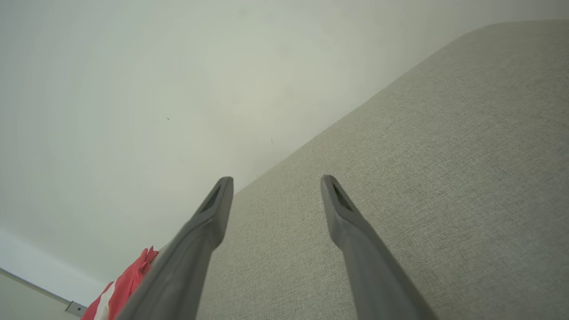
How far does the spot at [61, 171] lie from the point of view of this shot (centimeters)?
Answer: 71.7cm
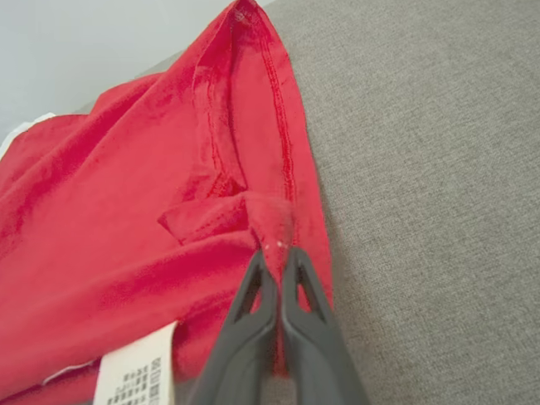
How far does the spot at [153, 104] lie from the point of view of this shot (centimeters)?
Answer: 30.2cm
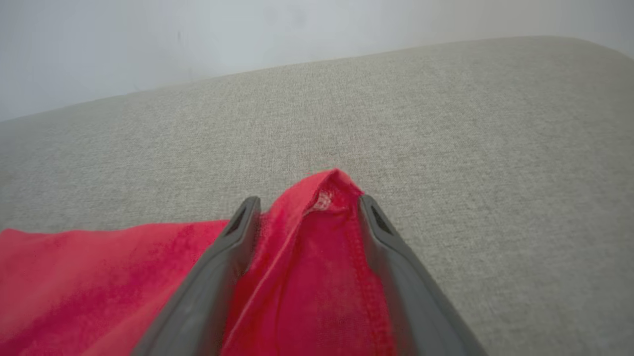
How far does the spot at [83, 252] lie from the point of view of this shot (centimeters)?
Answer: 10.8cm
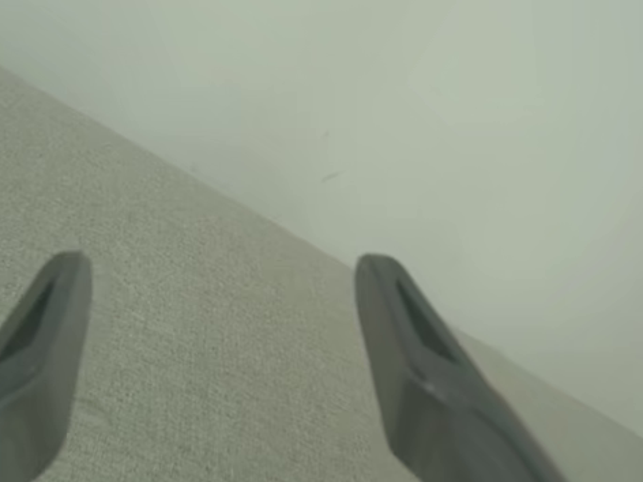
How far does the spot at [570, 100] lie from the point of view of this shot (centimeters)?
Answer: 69.1cm
